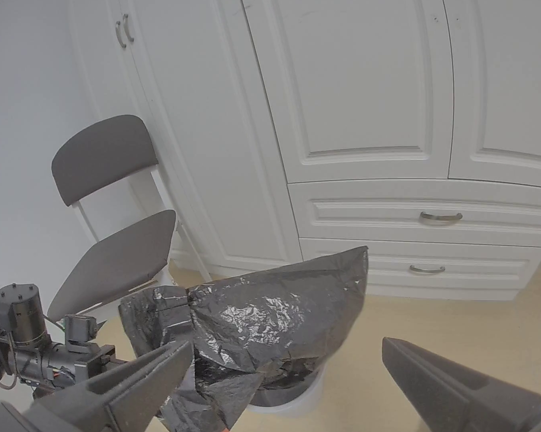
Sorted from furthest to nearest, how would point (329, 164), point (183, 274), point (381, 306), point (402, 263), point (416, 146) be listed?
point (183, 274), point (381, 306), point (402, 263), point (329, 164), point (416, 146)

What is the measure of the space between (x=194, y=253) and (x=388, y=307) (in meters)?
0.769

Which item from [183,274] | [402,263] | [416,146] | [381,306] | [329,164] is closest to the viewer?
[416,146]

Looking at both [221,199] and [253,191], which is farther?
[221,199]

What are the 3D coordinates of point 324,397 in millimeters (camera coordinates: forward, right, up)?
(414, 141, -485)

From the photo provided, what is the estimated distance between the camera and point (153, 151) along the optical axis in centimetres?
63.0

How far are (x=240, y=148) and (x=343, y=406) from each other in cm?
74.7

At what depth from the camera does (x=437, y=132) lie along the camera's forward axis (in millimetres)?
342

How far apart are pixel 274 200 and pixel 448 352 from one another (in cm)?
69.9

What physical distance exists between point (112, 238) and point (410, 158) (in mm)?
902

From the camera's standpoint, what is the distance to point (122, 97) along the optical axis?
1.973 feet

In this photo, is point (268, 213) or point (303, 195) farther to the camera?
point (268, 213)

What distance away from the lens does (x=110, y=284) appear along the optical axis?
37.0cm

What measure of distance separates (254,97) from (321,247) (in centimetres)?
46.1

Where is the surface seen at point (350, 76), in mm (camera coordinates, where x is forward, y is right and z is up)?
(365, 157, 288)

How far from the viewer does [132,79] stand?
0.549 m

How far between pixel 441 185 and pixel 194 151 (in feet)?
2.228

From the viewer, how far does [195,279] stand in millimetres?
988

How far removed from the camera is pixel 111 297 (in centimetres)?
36.1

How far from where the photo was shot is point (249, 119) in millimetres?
499

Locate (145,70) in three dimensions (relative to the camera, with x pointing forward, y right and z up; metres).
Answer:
(0.517, -0.386, 0.456)

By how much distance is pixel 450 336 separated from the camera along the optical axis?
1.407 ft
